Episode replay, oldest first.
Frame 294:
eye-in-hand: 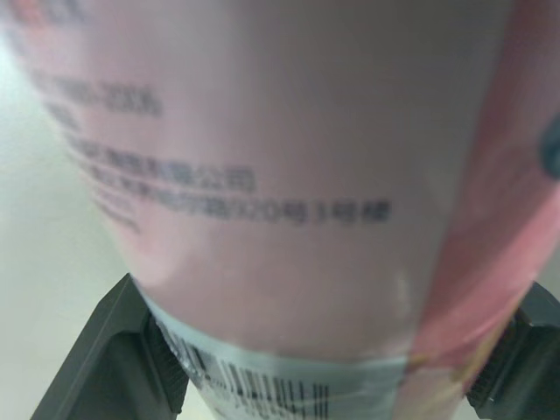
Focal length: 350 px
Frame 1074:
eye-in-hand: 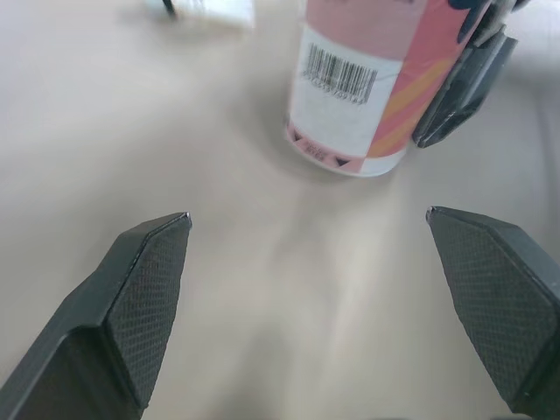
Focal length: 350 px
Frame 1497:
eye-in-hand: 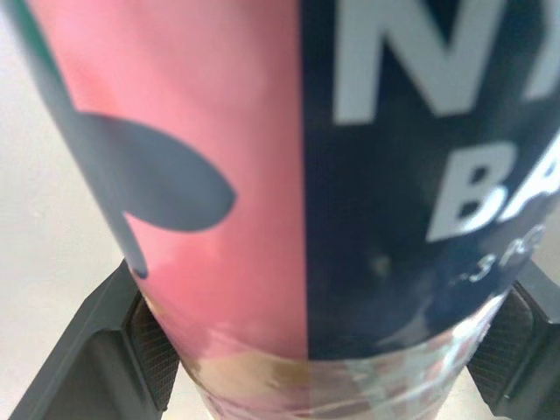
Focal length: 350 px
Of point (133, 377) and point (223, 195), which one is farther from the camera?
Point (133, 377)
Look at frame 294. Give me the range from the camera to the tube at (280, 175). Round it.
Approx. 0.04 m
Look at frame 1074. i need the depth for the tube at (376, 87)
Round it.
Approx. 0.13 m
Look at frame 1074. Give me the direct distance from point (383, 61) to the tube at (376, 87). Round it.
Approx. 0.01 m
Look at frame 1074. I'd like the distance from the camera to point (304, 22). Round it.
Approx. 0.13 m
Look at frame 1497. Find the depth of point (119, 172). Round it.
Approx. 0.04 m
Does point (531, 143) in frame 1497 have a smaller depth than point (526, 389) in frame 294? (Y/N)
Y
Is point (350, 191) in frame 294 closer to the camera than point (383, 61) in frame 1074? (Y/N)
Y
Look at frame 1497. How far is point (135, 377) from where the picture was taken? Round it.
Approx. 0.06 m
